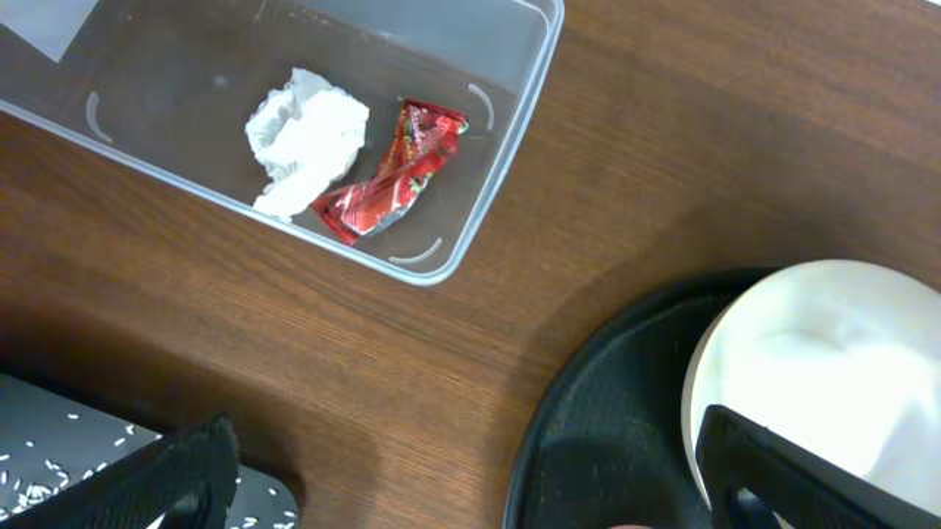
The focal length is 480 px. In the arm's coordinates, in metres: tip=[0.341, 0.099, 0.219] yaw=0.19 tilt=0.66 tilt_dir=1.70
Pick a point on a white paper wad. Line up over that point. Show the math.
White paper wad: pixel (306, 131)
Going straight down, the gripper lands at: (453, 386)
Offset right in the picture ≈ -0.099 m
Offset up in the picture ≈ 0.162 m
Picture right, in the arm's axes = (cos(yaw), sin(yaw)) = (cos(0.19), sin(0.19)) = (0.982, 0.189)
Picture up, in the arm's axes = (-sin(yaw), cos(yaw)) = (-0.189, 0.982)
Move = offset right × picture right + offset up × picture up = -0.099 × (0.982, 0.189) + 0.162 × (-0.189, 0.982) = (-0.128, 0.140) m
Target = tip + move = (0.341, 0.099) + (-0.128, 0.140) = (0.213, 0.239) m
Length of the move = √((-0.128)² + 0.140²) = 0.190 m
Already lined up (within 0.02 m)? 0.190 ≥ 0.02, so no
